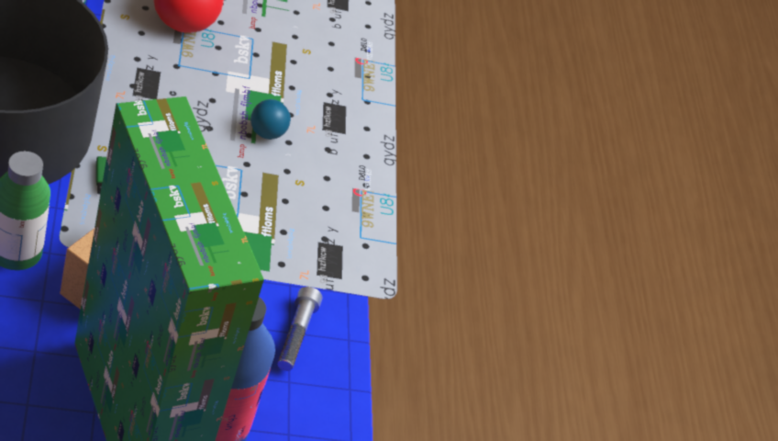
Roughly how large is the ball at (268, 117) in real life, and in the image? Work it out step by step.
Physical size ≈ 4.2 cm
Edge pixels: (256, 105), (284, 133)
Size in the image = √((284 − 256)² + (133 − 105)²) = 40 px
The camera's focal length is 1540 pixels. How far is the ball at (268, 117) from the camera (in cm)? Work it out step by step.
Depth = focal length × physical size ÷ size in the image = 1540 × 4.2 ÷ 40 = 161.7 cm
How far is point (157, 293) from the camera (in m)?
1.159
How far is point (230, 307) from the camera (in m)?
1.124
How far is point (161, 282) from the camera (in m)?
1.145
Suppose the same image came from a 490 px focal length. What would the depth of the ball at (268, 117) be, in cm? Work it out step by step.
Depth = focal length × physical size ÷ size in the image = 490 × 4.2 ÷ 40 = 51.5 cm
